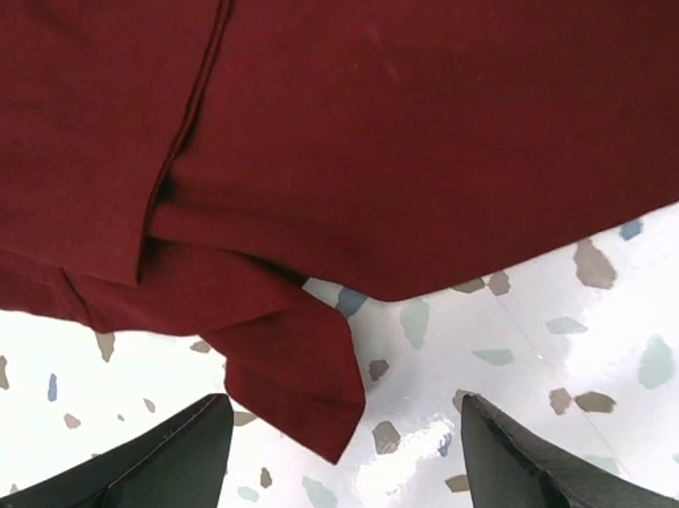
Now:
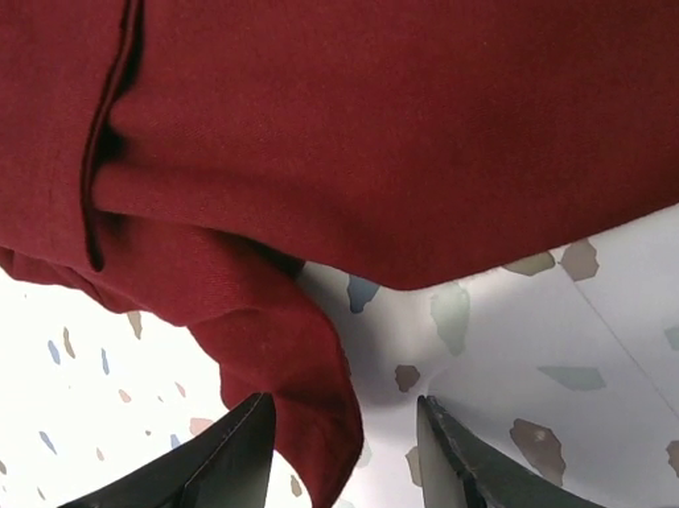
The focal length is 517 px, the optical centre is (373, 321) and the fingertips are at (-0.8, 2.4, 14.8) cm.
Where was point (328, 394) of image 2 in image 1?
[336, 381]
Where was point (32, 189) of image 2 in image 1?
[89, 217]
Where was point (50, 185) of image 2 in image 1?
[111, 215]
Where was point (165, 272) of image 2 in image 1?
[191, 289]
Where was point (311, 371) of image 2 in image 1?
[321, 363]
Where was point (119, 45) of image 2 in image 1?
[183, 118]
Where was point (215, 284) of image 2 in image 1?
[242, 297]
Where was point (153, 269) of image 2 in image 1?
[179, 287]
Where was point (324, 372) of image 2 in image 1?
[334, 363]
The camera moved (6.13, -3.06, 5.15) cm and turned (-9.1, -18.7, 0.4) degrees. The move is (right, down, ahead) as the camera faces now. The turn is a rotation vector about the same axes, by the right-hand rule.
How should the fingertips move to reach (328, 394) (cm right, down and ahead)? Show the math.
Match in image 1: (336, 381)
Lens distortion: small
With the camera's turn undone = (336, 381) rotated by (9.1, 18.7, -0.4) degrees = (508, 298)
Disparity in x = 508 - 328 = 180 px
Pixels from centre = 508 - 373 = 135 px
Depth = (focal length * move right - pixels from centre * move ahead) / disparity = (517 * 6.13 - 135 * 5.15) / 180 = (3169.21 - 695.25) / 180 = 2473.96 / 180 = 13.7 cm
Right of the camera = (x - centre x) * depth / focal length = (328 - 373) * 13.7 / 517 = -1.2 cm
Down from the camera = (y - centre y) * depth / focal length = (394 - 321) * 13.7 / 517 = 1.9 cm
From the fingertips = (right, down, depth) - fingertips = (-1.2, 1.9, 13.7) - (-0.8, 2.4, 14.8) = (-0.4, -0.5, -1.1) cm
Would closing now pinch that exact spot? maybe
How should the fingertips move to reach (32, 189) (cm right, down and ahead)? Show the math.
Match in image 1: (89, 217)
Lens distortion: small
With the camera's turn undone = (89, 217) rotated by (9.1, 18.7, -0.4) degrees = (273, 146)
Disparity in x = 273 - 32 = 241 px
Pixels from centre = 273 - 373 = -100 px
Depth = (focal length * move right - pixels from centre * move ahead) / disparity = (517 * 6.13 - (-100) * 5.15) / 241 = (3169.21 - (-515)) / 241 = 3684.21 / 241 = 15.3 cm
Right of the camera = (x - centre x) * depth / focal length = (32 - 373) * 15.3 / 517 = -10.1 cm
Down from the camera = (y - centre y) * depth / focal length = (189 - 321) * 15.3 / 517 = -3.9 cm
From the fingertips = (right, down, depth) - fingertips = (-10.1, -3.9, 15.3) - (-0.8, 2.4, 14.8) = (-9.3, -6.3, 0.5) cm
Would closing now pinch that exact spot? no
